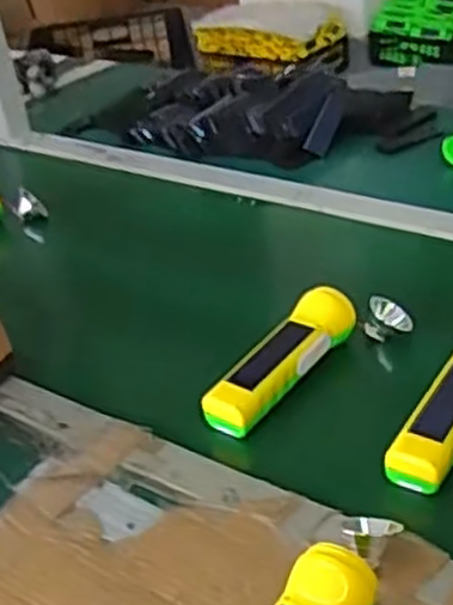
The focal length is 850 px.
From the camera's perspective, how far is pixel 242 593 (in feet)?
1.75

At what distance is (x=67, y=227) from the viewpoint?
1381 mm

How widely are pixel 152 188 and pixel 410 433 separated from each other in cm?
79.2

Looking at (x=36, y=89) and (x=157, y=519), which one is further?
(x=36, y=89)

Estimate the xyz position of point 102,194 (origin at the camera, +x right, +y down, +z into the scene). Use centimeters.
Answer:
(-18.7, -16.1, 134.1)

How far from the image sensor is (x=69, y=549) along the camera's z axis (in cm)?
59.2

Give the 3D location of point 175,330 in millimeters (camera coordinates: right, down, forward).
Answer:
(-83, 47, 1399)

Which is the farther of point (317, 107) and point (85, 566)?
point (317, 107)

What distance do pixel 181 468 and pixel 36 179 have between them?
785 millimetres

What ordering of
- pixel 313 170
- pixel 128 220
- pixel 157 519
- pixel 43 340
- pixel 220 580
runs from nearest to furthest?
pixel 220 580
pixel 157 519
pixel 313 170
pixel 128 220
pixel 43 340

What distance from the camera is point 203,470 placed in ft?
2.10

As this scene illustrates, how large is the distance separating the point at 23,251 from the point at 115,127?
9.95 inches

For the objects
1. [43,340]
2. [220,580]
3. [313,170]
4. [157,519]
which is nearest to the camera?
[220,580]

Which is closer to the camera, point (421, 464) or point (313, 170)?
point (421, 464)

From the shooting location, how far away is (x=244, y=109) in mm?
1126

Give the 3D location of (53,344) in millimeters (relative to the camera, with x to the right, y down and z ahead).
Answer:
(-297, 75, 1490)

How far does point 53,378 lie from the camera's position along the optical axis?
59.29 inches

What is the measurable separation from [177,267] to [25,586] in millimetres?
824

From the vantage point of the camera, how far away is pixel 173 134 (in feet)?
3.88

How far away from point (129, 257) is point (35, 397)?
65.0 cm

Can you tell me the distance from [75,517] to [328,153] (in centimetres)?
65.8

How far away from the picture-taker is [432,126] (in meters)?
1.17

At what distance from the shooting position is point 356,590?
484 mm
